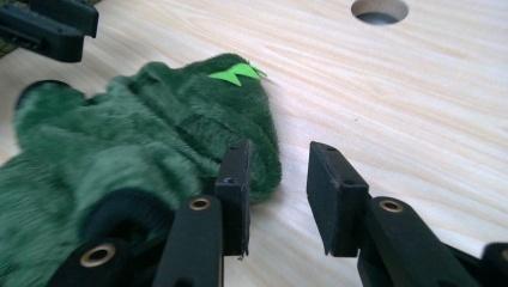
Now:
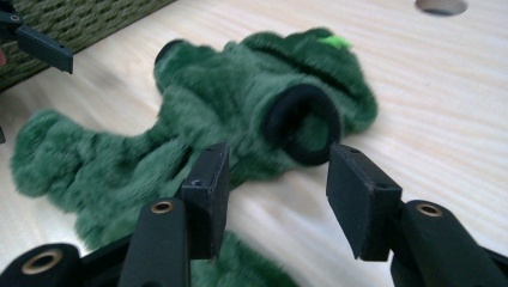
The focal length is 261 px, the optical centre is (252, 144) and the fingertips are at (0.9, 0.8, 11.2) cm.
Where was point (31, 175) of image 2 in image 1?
out of view
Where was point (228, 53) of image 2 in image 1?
[98, 100]
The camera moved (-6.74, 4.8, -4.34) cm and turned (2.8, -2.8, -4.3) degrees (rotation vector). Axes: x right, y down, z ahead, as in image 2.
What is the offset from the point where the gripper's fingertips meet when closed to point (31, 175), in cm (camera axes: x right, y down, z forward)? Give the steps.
Same point in image 1: out of view, so can't triangulate
Depth ≈ 16.7 cm
Right of the camera ≈ -14.3 cm
Down from the camera ≈ 2.0 cm
From the fingertips = (right, down, depth) - fingertips = (-14.3, 2.0, 16.7) - (0.9, 0.8, 11.2) = (-15.2, 1.2, 5.5) cm
Is that point where the fingertips would close? no
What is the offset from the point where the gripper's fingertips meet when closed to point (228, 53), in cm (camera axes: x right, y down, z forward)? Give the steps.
Same point in image 1: (98, 100)
Lens distortion: small
With the camera's turn undone = (98, 100) rotated by (-2.8, 2.8, 4.3) degrees = (119, 103)
Shift in x = 119 - 228 = -109 px
Pixels from centre = 119 - 252 = -133 px
Depth = (focal length · move right - pixels from centre · move ahead) / shift = (261 · (-6.74) - (-133) · (-4.34)) / (-109) = (-1759.14 - 577.22) / (-109) = -2336.36 / (-109) = 21.4 cm
Right of the camera = (x - centre x) · depth / focal length = (228 - 252) · 21.4 / 261 = -2.0 cm
Down from the camera = (y - centre y) · depth / focal length = (53 - 144) · 21.4 / 261 = -7.5 cm
From the fingertips = (right, down, depth) - fingertips = (-2.0, -7.5, 21.4) - (0.9, 0.8, 11.2) = (-2.9, -8.3, 10.2) cm
Is that point where the fingertips would close? no
